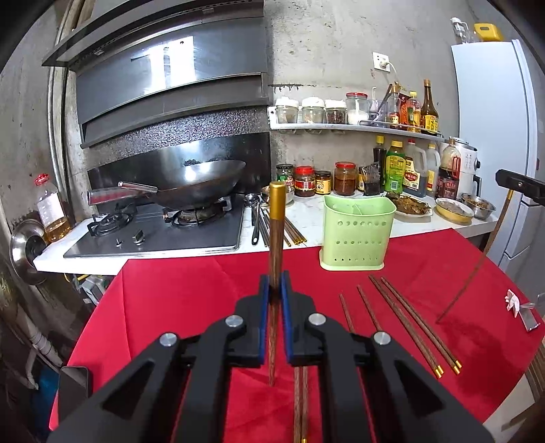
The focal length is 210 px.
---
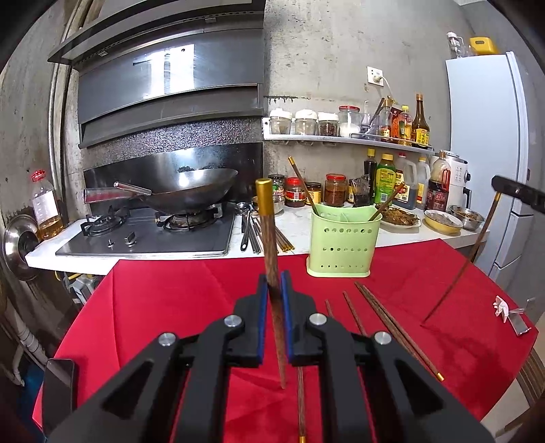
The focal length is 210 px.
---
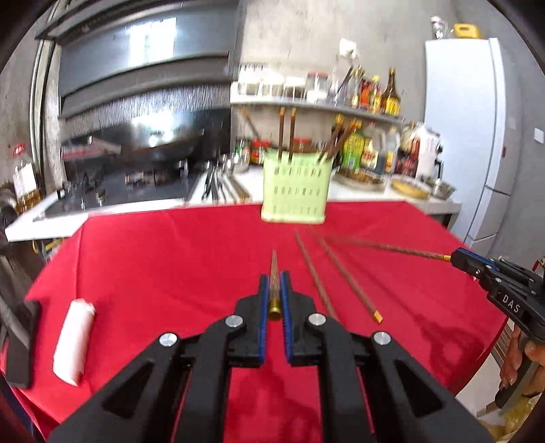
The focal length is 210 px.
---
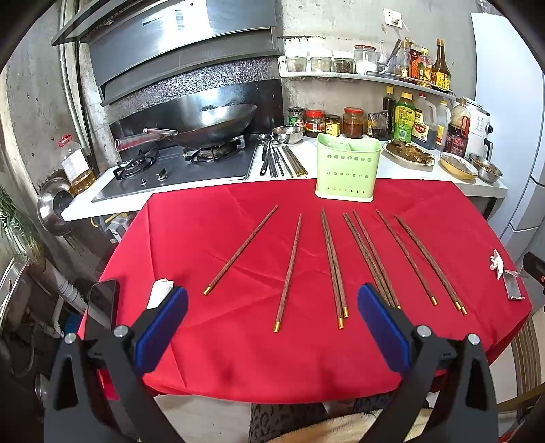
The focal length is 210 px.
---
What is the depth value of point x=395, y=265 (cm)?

It's 32.4 cm away.

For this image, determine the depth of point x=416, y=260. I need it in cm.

The camera is 32.3 cm from point x=416, y=260.

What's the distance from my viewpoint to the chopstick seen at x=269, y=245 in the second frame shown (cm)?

Maybe 10.4 cm.

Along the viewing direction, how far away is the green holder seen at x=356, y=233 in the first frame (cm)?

37.1 cm or so.

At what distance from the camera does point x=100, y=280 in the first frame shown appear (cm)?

70.4 cm or so.

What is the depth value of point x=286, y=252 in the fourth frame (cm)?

About 37.4 cm from the camera.

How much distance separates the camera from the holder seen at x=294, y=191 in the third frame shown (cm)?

The depth is 41.9 cm.

